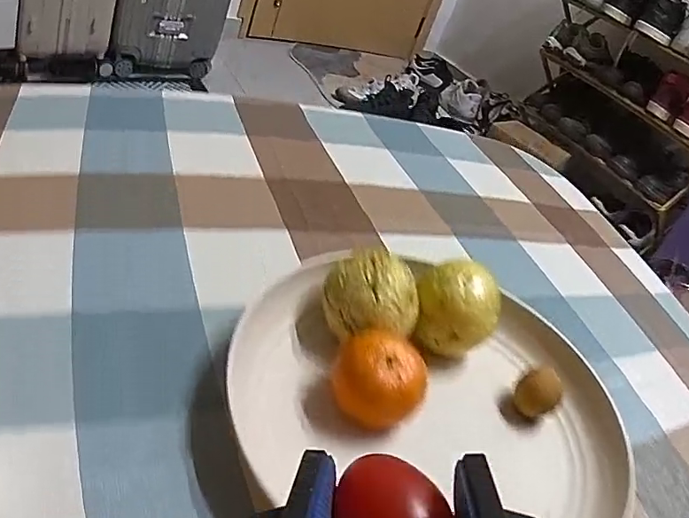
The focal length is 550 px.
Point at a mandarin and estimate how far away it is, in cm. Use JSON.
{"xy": [380, 380], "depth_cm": 22.1}
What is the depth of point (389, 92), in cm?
165.5
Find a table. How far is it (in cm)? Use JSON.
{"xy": [55, 233], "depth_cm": 25.8}
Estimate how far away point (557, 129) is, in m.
1.658
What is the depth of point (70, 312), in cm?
22.7
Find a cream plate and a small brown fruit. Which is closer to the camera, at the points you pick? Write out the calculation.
Cream plate: at (267, 393), depth ≈ 23.0 cm
Small brown fruit: at (538, 390), depth ≈ 27.0 cm
Comparison: 23.0 < 27.0
Answer: cream plate
